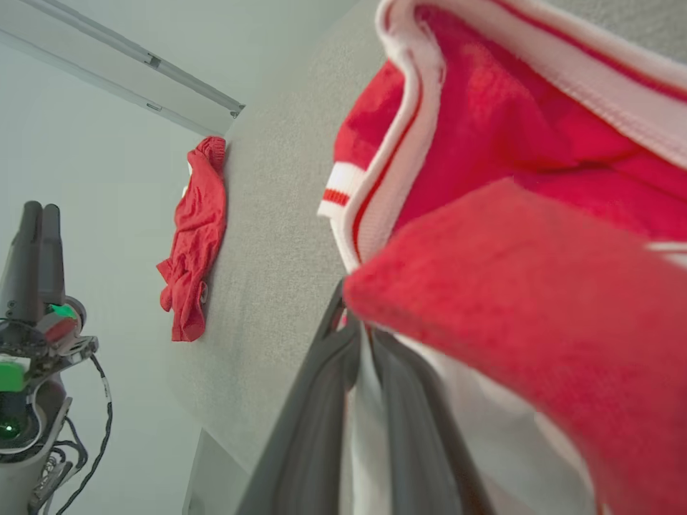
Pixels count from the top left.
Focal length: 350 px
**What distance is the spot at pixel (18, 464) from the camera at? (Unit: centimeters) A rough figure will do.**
25 cm

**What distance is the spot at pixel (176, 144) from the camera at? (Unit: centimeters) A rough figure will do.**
100 cm

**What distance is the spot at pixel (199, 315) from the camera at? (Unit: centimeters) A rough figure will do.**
43 cm

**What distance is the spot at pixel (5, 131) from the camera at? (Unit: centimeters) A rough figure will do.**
78 cm

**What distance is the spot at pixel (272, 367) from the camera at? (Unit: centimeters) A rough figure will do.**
28 cm

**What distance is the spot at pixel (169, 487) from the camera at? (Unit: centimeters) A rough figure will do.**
90 cm

